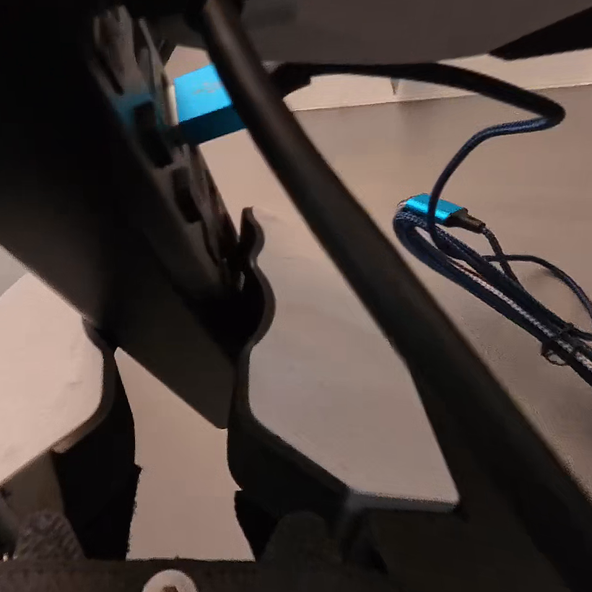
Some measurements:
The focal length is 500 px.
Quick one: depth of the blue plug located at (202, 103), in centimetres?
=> 7.7 cm
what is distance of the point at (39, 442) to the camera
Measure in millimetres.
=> 65 mm
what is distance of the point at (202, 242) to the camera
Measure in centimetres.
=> 7.8 cm
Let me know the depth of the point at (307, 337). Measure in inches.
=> 3.6 in
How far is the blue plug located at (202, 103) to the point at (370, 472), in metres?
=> 0.059 m
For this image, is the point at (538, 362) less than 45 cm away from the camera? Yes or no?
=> yes
